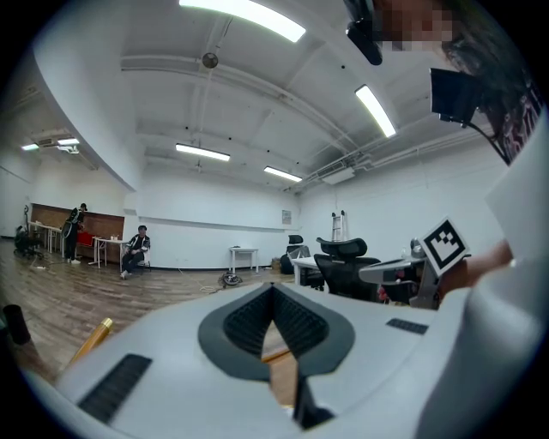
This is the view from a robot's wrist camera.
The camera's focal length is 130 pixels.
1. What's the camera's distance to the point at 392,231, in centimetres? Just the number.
251.4
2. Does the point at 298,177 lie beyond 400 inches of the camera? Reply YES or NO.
NO.
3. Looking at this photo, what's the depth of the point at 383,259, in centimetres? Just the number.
261.5
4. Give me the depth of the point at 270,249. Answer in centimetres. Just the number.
475.5
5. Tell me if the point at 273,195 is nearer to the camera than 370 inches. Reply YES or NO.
YES.
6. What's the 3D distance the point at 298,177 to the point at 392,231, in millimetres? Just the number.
2883
